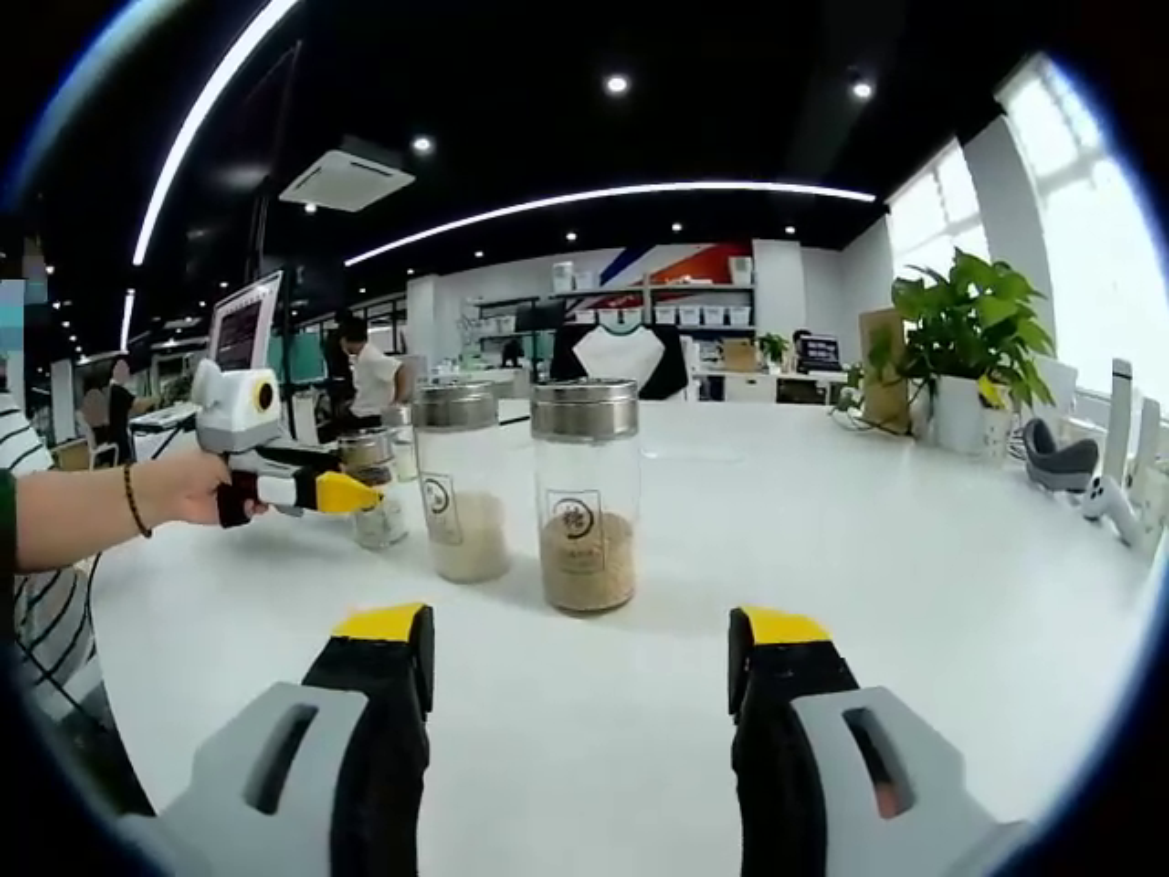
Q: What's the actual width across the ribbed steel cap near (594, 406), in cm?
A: 2.5
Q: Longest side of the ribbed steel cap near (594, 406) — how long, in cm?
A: 5.0
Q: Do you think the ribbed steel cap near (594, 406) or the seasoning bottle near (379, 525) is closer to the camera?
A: ribbed steel cap
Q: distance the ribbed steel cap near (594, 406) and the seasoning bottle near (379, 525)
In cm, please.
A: 19.5
